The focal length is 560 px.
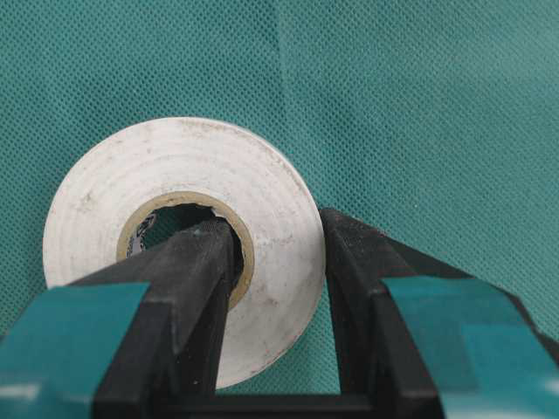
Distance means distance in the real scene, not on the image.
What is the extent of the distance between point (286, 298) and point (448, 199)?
0.189 ft

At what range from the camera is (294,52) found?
15.2 cm

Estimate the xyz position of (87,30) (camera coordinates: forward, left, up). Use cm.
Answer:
(15.0, 5.0, 4.7)

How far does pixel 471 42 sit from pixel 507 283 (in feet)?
0.235

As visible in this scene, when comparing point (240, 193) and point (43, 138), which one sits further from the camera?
point (43, 138)

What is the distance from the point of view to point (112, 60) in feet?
0.496

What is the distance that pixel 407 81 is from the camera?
0.154m

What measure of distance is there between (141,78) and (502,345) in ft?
0.383

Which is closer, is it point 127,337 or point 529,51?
point 127,337

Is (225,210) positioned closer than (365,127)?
Yes

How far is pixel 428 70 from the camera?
0.504ft

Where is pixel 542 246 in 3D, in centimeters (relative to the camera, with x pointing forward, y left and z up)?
(16.5, -8.1, -1.2)

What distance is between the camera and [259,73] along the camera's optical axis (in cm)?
15.3

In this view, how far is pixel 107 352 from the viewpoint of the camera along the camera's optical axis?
0.071m

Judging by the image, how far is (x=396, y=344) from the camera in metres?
0.075

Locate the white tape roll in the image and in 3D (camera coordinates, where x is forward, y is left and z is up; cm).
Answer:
(205, 158), at (13.1, 1.5, 1.1)

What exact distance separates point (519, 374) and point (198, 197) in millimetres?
85

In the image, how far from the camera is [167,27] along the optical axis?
15.0cm
